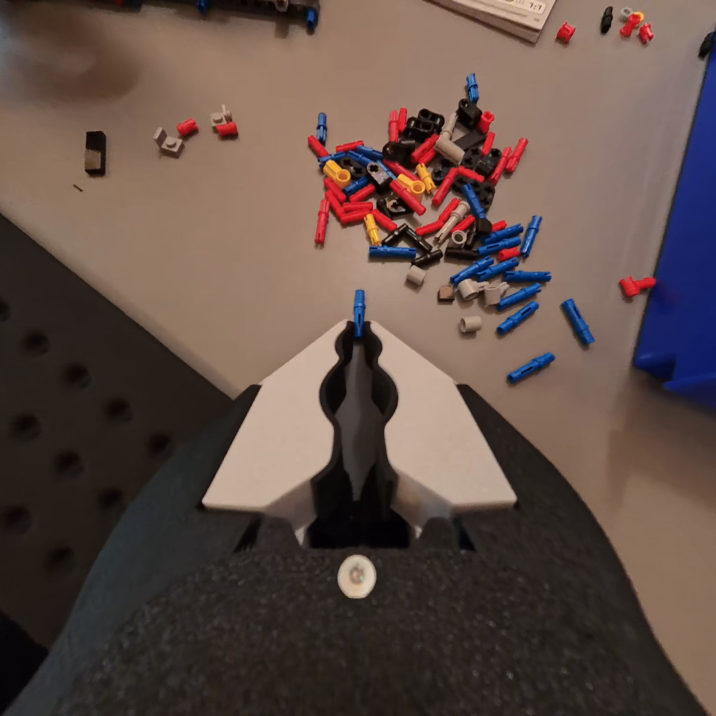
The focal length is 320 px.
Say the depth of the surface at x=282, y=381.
About 9.8 cm.
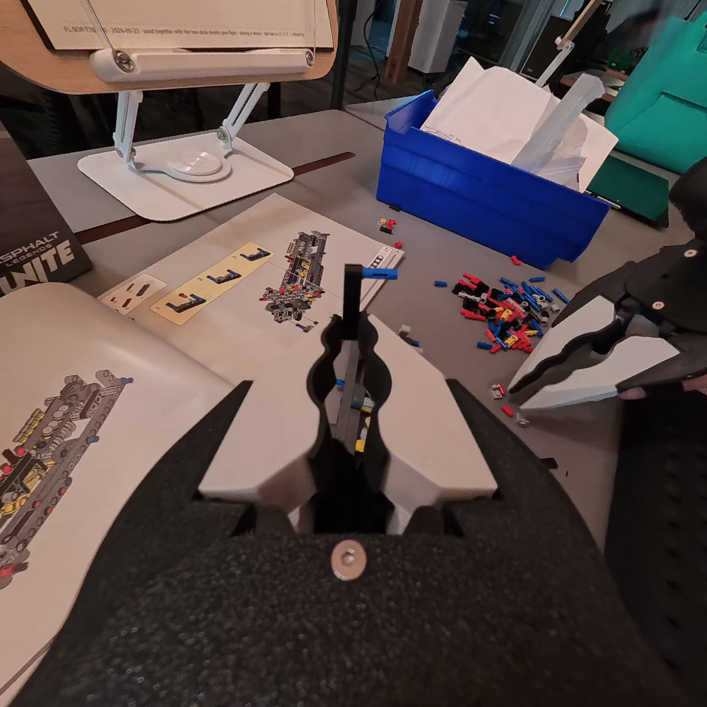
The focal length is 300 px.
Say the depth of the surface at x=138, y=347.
About 20.9 cm.
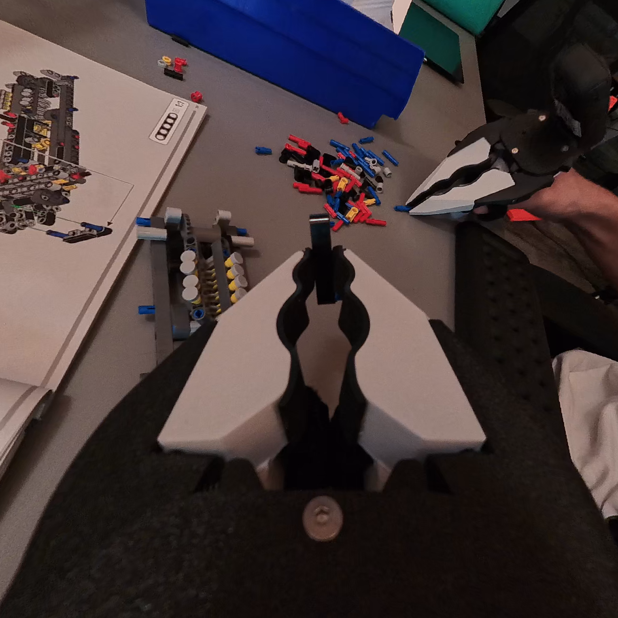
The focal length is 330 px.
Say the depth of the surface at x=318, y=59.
About 33.4 cm.
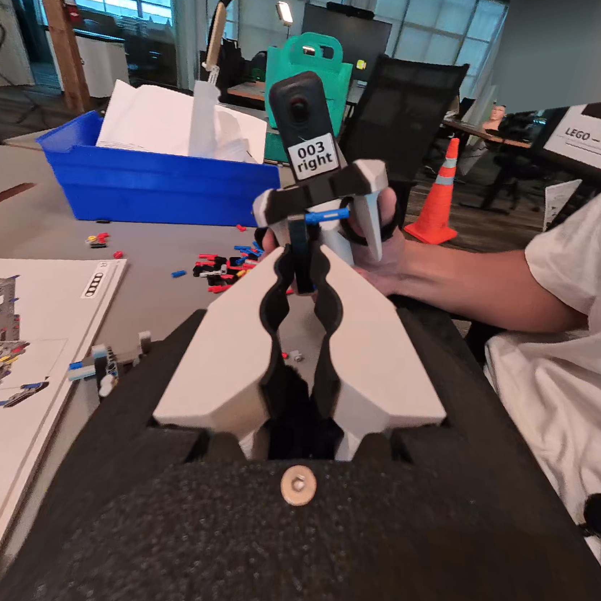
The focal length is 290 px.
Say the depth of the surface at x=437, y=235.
About 218.0 cm.
